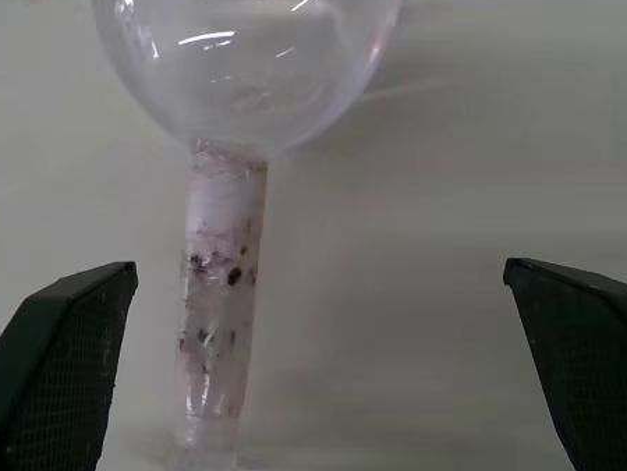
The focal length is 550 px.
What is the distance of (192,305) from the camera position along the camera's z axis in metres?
0.110

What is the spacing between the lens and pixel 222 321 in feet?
0.362

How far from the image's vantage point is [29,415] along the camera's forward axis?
59 millimetres

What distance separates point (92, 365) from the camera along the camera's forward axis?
77mm

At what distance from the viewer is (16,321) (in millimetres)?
69

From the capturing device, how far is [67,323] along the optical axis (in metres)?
0.070

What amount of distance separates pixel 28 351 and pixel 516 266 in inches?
3.22

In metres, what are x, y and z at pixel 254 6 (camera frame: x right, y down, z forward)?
(-0.013, -0.050, 0.117)

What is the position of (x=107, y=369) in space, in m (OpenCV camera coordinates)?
(-0.032, 0.021, 0.084)

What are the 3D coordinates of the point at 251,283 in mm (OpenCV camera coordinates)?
(-13, 10, 113)

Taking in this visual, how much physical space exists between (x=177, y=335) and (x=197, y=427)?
0.020 meters

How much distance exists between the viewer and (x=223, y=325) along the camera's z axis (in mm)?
111

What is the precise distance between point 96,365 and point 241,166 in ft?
0.152

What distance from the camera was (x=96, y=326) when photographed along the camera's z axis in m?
0.080

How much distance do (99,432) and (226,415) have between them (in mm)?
38

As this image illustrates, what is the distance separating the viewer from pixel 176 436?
116mm
